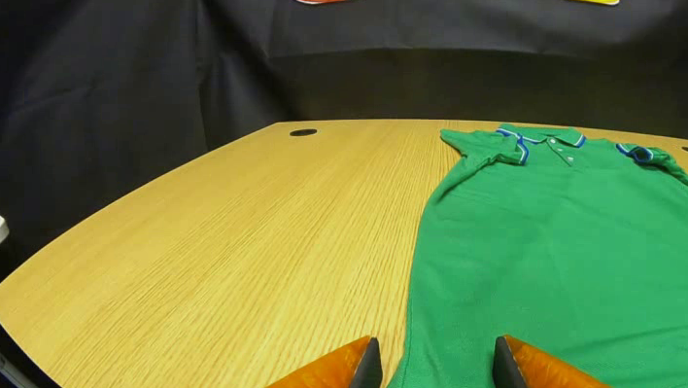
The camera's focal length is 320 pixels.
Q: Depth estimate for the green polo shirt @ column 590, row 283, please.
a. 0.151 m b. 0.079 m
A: a
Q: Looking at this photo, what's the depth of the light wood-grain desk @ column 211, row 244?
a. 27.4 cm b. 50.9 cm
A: a
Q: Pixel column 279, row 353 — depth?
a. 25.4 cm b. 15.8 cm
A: b
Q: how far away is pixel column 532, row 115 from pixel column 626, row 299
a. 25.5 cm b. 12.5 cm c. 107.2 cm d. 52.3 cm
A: d
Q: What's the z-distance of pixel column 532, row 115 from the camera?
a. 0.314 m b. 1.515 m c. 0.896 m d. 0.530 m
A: d
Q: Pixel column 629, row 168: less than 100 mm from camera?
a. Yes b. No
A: b
